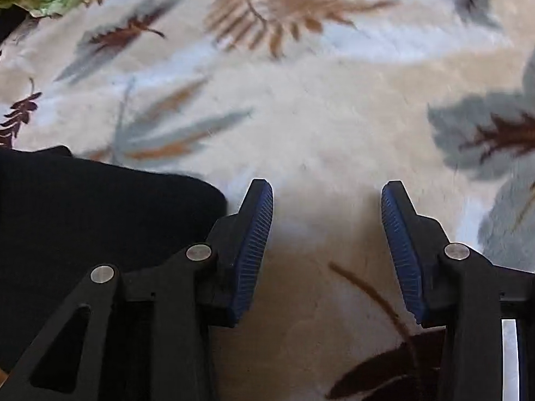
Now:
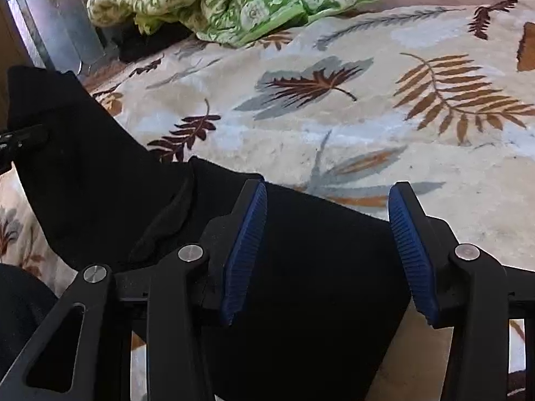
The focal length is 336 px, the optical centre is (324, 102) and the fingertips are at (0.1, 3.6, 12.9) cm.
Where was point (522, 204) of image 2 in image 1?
[356, 118]
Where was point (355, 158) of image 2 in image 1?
[157, 101]
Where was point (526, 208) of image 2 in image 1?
[363, 123]
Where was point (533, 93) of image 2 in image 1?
out of view
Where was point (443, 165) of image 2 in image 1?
[253, 88]
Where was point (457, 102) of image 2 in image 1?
[272, 13]
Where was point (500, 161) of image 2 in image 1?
[323, 70]
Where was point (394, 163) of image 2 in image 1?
[198, 97]
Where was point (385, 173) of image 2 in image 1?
[189, 112]
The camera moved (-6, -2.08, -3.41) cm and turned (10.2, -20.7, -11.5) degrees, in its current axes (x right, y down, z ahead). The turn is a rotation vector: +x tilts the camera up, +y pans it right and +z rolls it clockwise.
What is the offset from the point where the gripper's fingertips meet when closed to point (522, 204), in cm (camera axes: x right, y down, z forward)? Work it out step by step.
Match in image 1: (356, 118)
Lens distortion: too large to triangulate
Depth by eye ≈ 18.3 cm
Right of the camera ≈ 12.8 cm
Down from the camera ≈ 6.6 cm
Offset = (right, down, depth) - fingertips = (12.8, 6.6, 18.3) - (0.1, 3.6, 12.9) = (12.7, 3.0, 5.4) cm
Between the fingers? no
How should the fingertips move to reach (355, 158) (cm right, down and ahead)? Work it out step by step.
Match in image 1: (157, 101)
Lens distortion: too large to triangulate
Depth by eye ≈ 26.7 cm
Right of the camera ≈ 2.5 cm
Down from the camera ≈ 4.6 cm
Offset = (right, down, depth) - fingertips = (2.5, 4.6, 26.7) - (0.1, 3.6, 12.9) = (2.4, 1.0, 13.8) cm
Between the fingers? no
